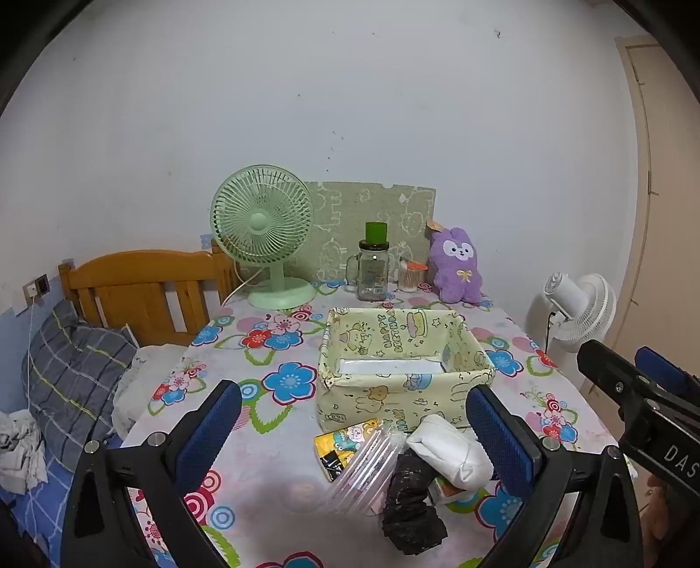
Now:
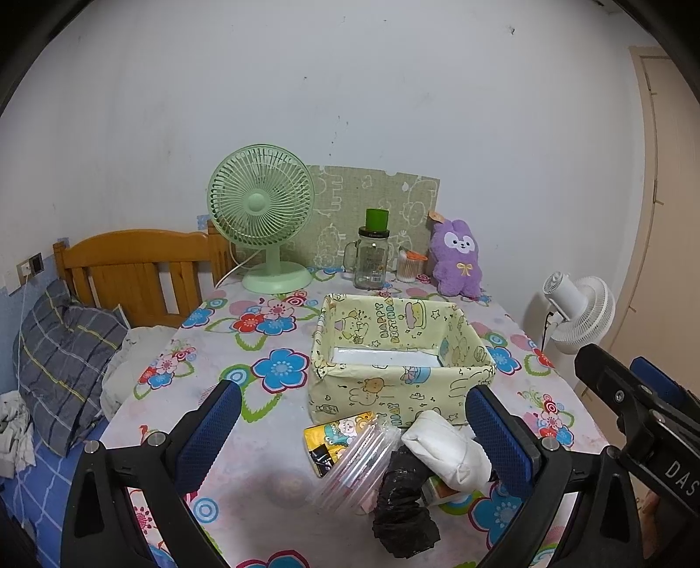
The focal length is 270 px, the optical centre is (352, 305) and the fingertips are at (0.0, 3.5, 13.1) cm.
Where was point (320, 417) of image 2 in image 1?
[329, 425]
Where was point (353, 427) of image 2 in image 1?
[360, 433]
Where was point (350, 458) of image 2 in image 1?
[358, 462]
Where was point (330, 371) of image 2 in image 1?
[336, 381]
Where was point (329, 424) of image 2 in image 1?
[338, 431]
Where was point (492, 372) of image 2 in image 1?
[492, 374]
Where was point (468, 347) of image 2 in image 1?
[469, 352]
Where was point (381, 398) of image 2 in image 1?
[386, 405]
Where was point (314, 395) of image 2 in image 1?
[322, 404]
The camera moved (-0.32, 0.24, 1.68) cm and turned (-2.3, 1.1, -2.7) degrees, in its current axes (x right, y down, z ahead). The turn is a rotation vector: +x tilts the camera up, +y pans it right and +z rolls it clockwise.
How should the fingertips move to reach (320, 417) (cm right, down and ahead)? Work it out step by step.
Match in image 1: (329, 425)
Lens distortion: small
With the camera's turn undone = (329, 425) rotated by (2.3, -1.1, 2.7) degrees = (319, 411)
Shift in y = 411 − 417 = -6 px, too small to triangulate
Estimated depth ≈ 28.0 cm
Right of the camera ≈ -3.5 cm
Down from the camera ≈ 12.5 cm
From the fingertips = (right, down, depth) − fingertips = (-3.5, 12.5, 28.0) − (0.0, 3.5, 13.1) = (-3.5, 9.0, 14.9) cm
Between the fingers? no
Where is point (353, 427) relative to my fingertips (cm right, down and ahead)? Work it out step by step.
Match in image 1: (360, 433)
Lens distortion: small
With the camera's turn undone = (360, 433) rotated by (2.3, -1.1, 2.7) degrees = (349, 420)
Shift in y = 420 − 427 = -7 px, too small to triangulate
Estimated depth ≈ 24.9 cm
Right of the camera ≈ 0.1 cm
Down from the camera ≈ 12.1 cm
From the fingertips = (right, down, depth) − fingertips = (0.1, 12.1, 24.9) − (0.0, 3.5, 13.1) = (0.1, 8.6, 11.8) cm
Between the fingers? no
